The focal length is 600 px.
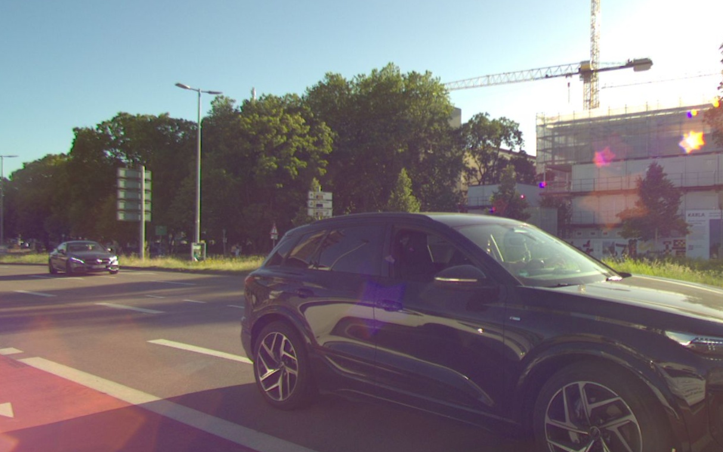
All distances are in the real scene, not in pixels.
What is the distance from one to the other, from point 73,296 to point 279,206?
159 ft

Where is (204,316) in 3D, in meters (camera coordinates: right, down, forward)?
(-2.99, 1.71, 11.94)

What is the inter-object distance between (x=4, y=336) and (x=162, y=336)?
256cm

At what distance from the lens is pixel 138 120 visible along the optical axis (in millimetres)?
78488

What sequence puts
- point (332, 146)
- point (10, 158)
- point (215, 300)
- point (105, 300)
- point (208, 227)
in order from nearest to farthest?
1. point (215, 300)
2. point (105, 300)
3. point (10, 158)
4. point (208, 227)
5. point (332, 146)

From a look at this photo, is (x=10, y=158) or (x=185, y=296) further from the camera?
(x=10, y=158)

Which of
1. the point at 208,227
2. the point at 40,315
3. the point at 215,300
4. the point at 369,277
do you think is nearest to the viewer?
the point at 369,277

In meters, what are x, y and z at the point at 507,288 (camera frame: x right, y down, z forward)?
(0.94, 0.39, 3.71)

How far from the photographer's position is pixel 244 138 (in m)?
68.2

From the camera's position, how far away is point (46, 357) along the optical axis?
27.1 feet

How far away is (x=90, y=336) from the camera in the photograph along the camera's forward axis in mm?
9986

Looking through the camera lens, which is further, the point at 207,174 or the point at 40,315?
the point at 207,174

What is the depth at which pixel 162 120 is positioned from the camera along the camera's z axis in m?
78.8

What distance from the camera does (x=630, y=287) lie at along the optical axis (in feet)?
12.4

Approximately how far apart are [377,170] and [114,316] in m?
66.3

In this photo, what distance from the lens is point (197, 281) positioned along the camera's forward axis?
2207cm

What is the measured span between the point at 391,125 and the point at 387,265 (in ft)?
248

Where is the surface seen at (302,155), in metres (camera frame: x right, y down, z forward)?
(-6.59, -7.90, 69.98)

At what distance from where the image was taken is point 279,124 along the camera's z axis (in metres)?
69.6

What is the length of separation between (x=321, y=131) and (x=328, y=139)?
2135 millimetres

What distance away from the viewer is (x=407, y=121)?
78.5 metres

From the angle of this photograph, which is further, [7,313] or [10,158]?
[10,158]

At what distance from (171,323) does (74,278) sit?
16.5 meters
